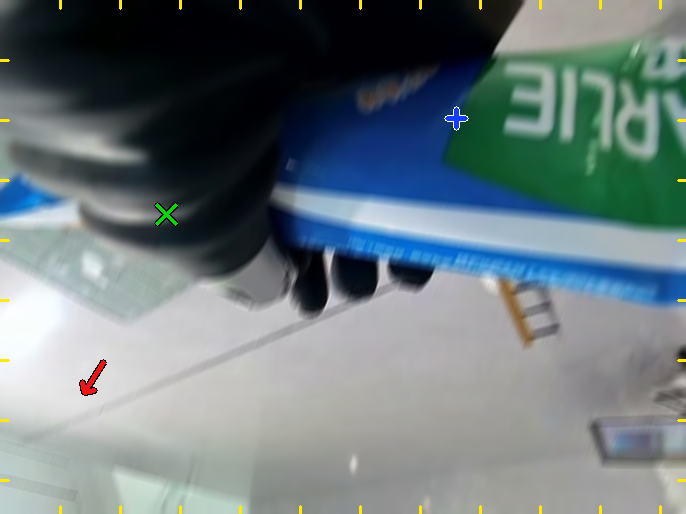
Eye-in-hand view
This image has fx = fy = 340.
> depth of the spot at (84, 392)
89.9 centimetres
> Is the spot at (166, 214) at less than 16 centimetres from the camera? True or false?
true
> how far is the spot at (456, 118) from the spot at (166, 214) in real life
6.8 centimetres
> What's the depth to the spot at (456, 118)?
8.0 centimetres
